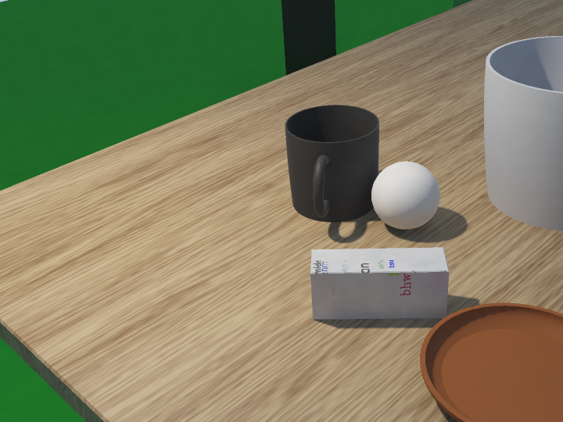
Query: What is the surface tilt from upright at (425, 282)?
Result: 0 deg
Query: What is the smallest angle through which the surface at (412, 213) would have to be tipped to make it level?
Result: 87 deg
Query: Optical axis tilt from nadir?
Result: 59 deg
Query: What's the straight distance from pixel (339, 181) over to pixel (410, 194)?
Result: 74 mm
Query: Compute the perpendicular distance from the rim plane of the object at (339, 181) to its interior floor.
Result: 85 mm
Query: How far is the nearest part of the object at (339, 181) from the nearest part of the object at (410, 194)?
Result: 8 mm
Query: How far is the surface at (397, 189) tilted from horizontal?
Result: 52 deg
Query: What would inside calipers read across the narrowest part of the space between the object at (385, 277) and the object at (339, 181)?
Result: 83 mm
